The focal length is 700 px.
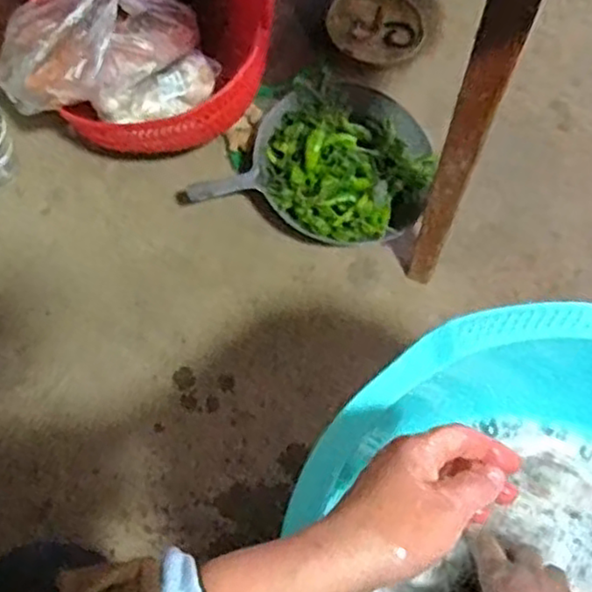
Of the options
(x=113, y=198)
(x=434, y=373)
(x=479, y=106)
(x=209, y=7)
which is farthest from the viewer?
(x=209, y=7)

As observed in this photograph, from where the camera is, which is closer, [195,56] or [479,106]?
[479,106]

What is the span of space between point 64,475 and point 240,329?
0.938 feet

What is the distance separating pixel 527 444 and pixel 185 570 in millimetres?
356

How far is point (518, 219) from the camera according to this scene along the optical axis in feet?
3.38

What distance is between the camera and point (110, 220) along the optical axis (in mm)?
935

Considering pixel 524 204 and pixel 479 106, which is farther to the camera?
pixel 524 204

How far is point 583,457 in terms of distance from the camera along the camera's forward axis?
0.58 m

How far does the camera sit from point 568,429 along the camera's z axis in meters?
0.58

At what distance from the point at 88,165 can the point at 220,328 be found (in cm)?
29.6

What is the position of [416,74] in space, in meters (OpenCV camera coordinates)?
(0.170, -0.321, 1.097)

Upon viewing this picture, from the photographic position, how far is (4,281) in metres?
0.89

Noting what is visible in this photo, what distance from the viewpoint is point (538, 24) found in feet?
3.74

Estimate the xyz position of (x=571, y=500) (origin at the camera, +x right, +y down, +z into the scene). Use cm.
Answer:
(21.3, 16.3, 57.0)

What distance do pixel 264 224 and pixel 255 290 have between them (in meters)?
0.09

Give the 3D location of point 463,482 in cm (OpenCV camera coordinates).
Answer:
(8.2, 9.4, 35.5)

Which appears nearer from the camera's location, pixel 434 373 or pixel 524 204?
pixel 434 373

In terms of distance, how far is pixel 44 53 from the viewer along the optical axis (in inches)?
31.71

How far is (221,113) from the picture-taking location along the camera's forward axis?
2.826ft

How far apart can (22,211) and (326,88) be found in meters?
0.43

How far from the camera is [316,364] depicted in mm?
905

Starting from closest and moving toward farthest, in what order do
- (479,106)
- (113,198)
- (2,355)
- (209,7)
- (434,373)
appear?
(434,373) < (479,106) < (2,355) < (113,198) < (209,7)

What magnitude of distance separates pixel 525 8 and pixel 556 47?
54.5cm
